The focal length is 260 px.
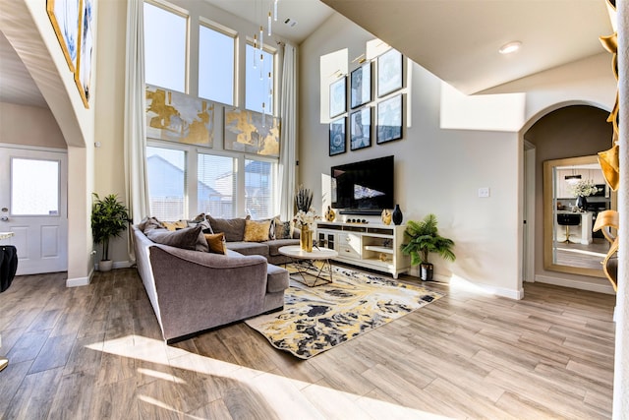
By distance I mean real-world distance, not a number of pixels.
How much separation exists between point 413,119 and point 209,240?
3.57 m

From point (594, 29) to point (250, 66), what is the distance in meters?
5.81

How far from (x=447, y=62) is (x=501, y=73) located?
770mm

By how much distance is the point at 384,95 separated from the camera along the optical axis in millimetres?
4652

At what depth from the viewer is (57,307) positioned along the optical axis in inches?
110

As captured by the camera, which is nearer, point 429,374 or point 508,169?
point 429,374

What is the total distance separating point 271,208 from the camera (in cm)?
651

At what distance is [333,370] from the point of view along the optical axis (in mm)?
1726

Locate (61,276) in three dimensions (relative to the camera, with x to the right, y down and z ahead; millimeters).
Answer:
(-3898, 1029, 4020)

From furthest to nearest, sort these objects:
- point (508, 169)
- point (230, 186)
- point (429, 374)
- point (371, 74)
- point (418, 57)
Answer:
1. point (230, 186)
2. point (371, 74)
3. point (508, 169)
4. point (418, 57)
5. point (429, 374)

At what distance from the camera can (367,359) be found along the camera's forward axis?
185cm

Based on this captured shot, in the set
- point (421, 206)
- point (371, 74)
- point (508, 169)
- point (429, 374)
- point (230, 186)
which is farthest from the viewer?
point (230, 186)

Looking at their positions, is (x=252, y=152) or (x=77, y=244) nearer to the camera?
(x=77, y=244)

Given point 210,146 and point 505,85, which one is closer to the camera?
point 505,85

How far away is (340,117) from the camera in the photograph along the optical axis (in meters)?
5.59

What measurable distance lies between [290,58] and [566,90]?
5.70m

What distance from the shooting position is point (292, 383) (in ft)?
5.26

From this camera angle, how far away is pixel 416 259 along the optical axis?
3.75m

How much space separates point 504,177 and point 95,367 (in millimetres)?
4345

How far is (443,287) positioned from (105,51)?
22.2 ft

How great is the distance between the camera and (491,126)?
10.9 feet

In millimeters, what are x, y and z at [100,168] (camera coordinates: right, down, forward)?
(-3753, -725, 4582)

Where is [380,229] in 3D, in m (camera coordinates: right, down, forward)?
(1.06, 0.32, 4.19)
